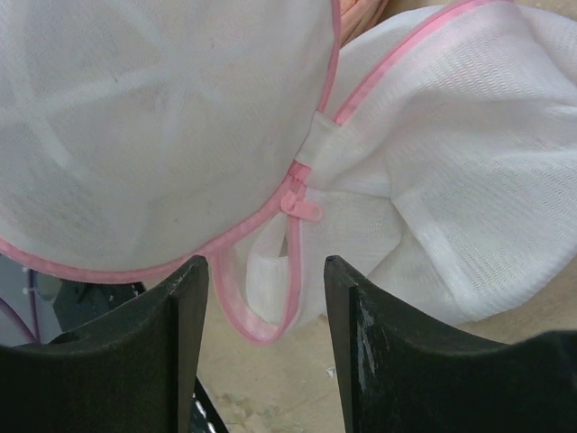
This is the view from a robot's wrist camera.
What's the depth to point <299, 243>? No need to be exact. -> Its depth is about 18 cm.
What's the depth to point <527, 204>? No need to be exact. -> Its depth is about 14 cm.
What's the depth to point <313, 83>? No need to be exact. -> Its depth is about 15 cm.
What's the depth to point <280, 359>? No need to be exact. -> Its depth is about 25 cm.
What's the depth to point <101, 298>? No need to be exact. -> Its depth is about 37 cm.
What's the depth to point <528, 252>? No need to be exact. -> Its depth is about 14 cm.
